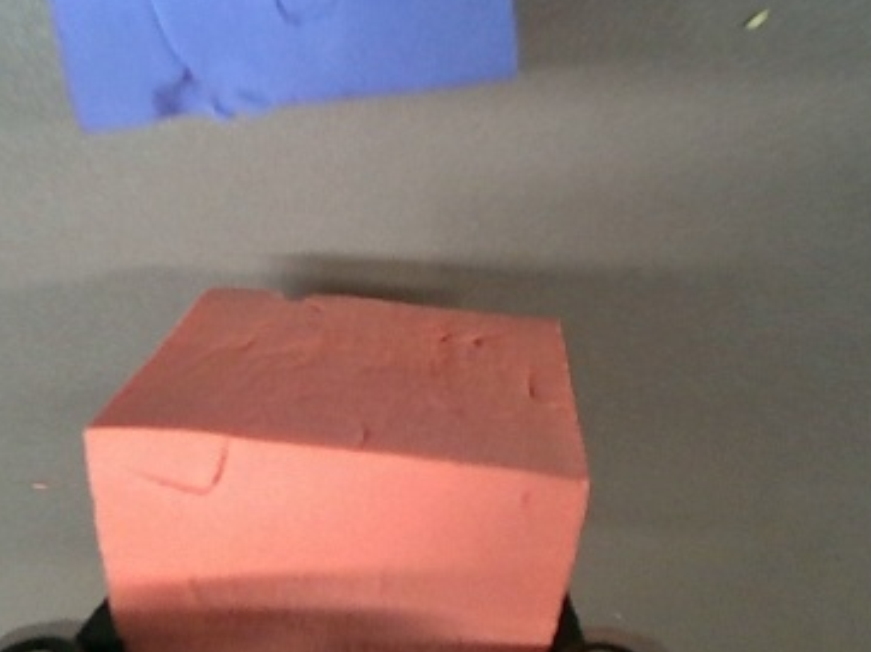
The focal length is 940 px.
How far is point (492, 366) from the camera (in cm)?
14.5
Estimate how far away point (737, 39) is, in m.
0.18
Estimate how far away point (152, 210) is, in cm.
19.2
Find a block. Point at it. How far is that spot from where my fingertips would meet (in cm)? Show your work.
Where the fingertips would meet: at (350, 613), depth ≈ 16.4 cm
Block: at (340, 484), depth ≈ 11.8 cm
Forward = object depth - fingertip depth = 11.8 - 16.4 = -4.6 cm
Right of the fingertips ≈ 0.2 cm
Down from the fingertips ≈ -3.4 cm
Total distance = √(forward² + right² + down²) = √((-4.6)² + 0.2² + (-3.4)²) = 5.7 cm
